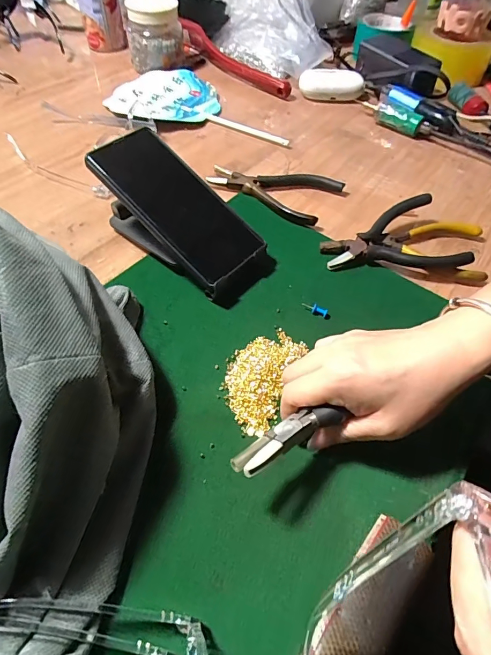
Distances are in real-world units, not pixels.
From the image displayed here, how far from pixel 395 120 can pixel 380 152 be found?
54 millimetres

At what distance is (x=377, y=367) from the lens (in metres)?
0.227

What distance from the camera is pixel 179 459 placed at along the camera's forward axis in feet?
0.870

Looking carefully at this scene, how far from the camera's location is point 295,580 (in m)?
0.227

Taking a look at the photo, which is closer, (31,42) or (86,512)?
(86,512)

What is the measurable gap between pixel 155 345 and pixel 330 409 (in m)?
0.150

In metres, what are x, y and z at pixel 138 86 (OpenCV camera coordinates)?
(-0.157, -0.352, 0.574)

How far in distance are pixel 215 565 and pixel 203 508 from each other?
32 millimetres

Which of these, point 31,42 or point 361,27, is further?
point 31,42

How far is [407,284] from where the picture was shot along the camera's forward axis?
0.363 meters

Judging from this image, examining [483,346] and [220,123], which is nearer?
[483,346]

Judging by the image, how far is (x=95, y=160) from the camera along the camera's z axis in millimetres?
340

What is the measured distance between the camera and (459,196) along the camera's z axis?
17.57 inches

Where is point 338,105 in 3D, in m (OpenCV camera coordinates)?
(0.135, -0.321, 0.570)

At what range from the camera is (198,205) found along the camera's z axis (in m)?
0.358

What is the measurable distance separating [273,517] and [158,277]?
0.222 meters

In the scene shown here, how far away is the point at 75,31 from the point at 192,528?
85.3 cm

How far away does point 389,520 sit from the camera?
9.49 inches

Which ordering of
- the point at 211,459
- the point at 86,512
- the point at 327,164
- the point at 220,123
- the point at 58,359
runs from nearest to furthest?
the point at 58,359 → the point at 86,512 → the point at 211,459 → the point at 327,164 → the point at 220,123

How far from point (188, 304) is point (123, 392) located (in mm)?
111

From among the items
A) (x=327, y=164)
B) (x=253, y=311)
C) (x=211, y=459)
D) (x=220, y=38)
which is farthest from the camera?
(x=220, y=38)

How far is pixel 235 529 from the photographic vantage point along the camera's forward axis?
0.241m

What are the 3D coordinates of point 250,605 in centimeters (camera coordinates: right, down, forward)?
(0.3, 15.5, 21.9)
